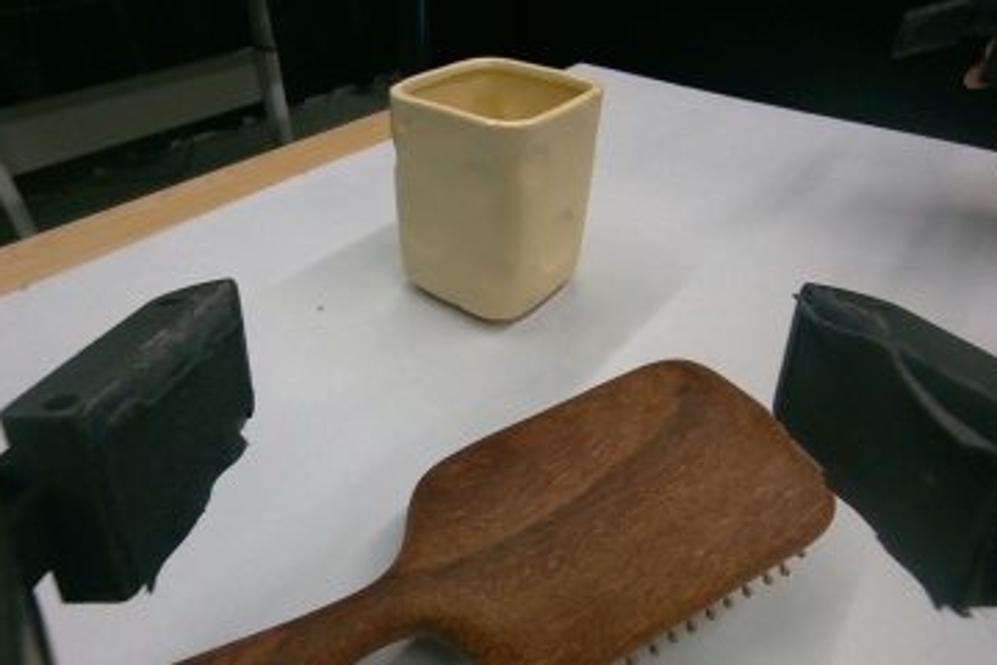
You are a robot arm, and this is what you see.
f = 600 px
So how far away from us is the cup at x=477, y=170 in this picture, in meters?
Approx. 0.265 m
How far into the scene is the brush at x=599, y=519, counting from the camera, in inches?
Approx. 7.0 in
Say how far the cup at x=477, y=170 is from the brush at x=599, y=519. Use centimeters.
Approx. 15.8 cm
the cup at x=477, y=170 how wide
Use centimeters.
Approx. 9.7 cm
